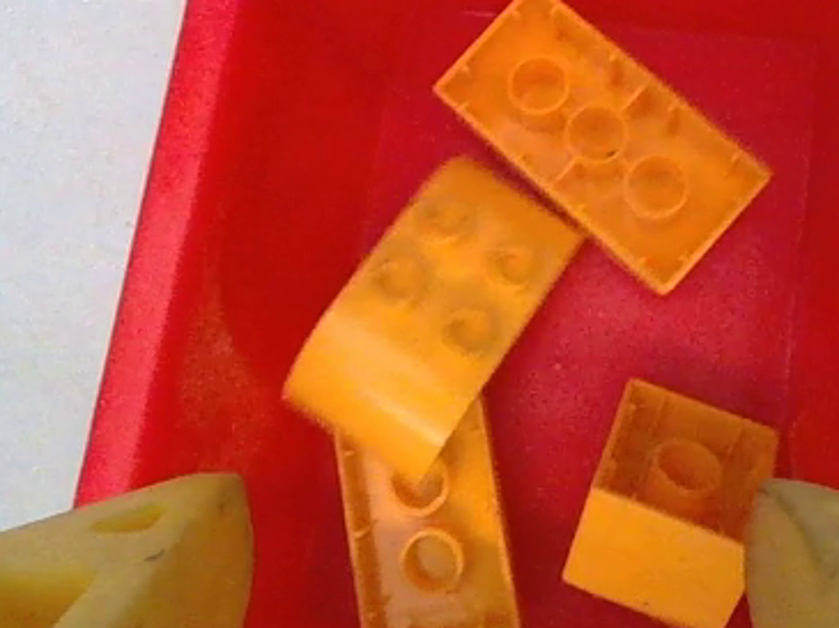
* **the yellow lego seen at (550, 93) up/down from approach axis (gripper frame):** 1 centimetre up.
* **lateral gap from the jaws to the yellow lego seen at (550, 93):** 1 centimetre to the right.
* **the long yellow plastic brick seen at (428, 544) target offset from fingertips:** 1 centimetre to the left, 6 centimetres down, 6 centimetres forward.
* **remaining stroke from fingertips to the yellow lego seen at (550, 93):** 10 centimetres.
